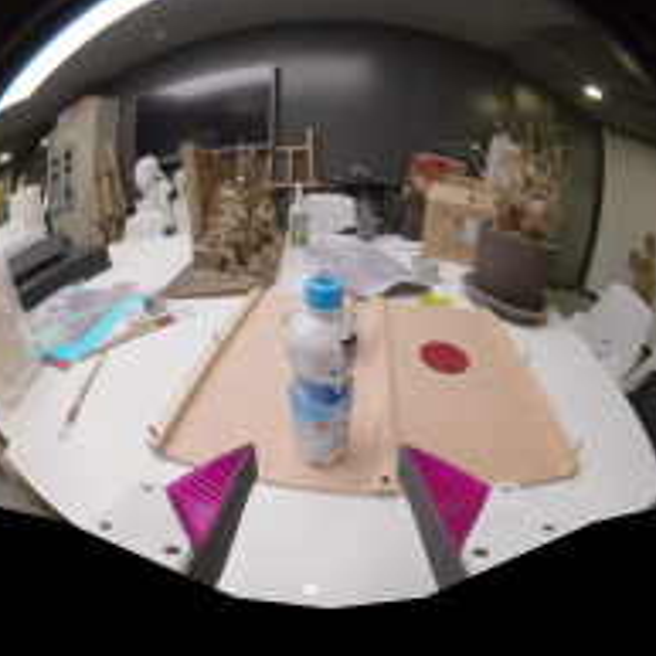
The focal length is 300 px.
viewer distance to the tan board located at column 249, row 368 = 452 mm
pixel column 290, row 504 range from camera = 266 mm
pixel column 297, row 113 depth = 2057 mm
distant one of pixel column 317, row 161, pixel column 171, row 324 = pixel column 317, row 161
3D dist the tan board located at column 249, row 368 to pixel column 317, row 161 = 2377 mm
